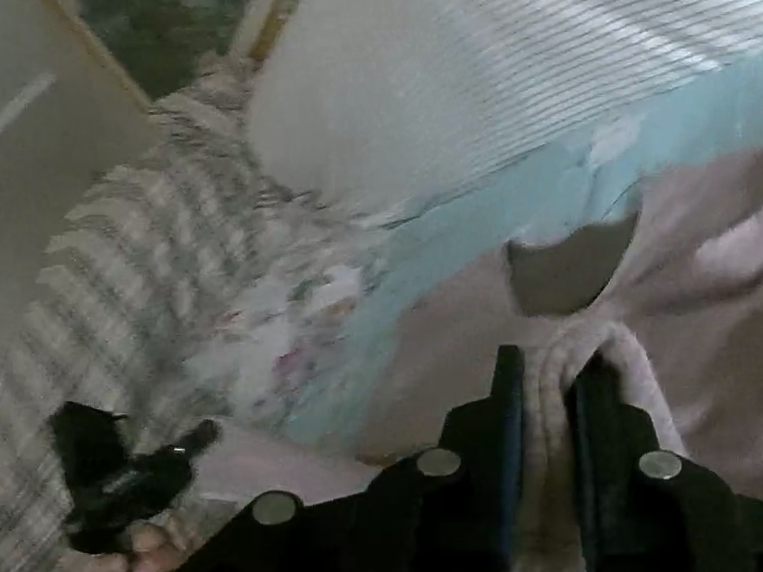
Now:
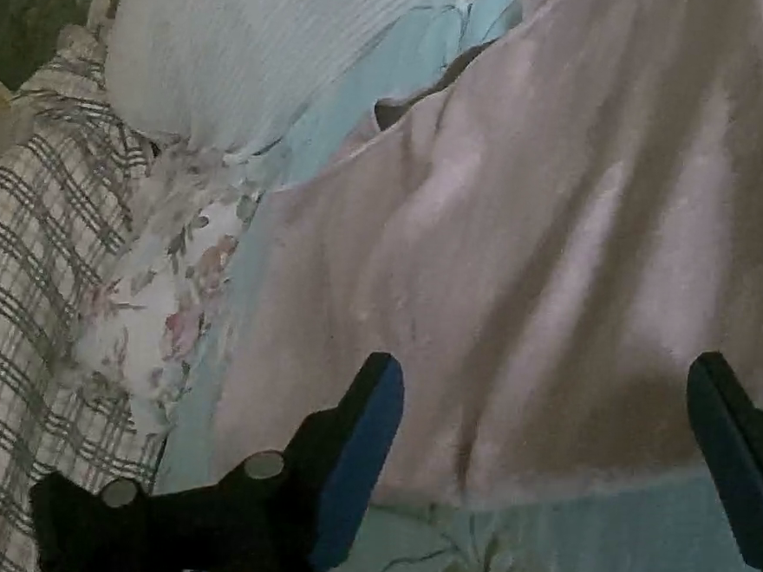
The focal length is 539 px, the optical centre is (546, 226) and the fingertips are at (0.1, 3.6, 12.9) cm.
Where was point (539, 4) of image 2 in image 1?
[655, 218]
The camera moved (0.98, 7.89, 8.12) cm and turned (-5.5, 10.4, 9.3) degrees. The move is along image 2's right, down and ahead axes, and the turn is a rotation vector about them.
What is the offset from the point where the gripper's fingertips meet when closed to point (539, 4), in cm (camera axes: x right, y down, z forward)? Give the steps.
Same point in image 1: (655, 218)
Lens distortion: too large to triangulate
Depth by eye ≈ 32.1 cm
Right of the camera ≈ -0.4 cm
Down from the camera ≈ -14.1 cm
From the fingertips = (right, down, depth) − fingertips = (-0.4, -14.1, 32.1) − (0.1, 3.6, 12.9) = (-0.5, -17.7, 19.2) cm
Between the fingers? no
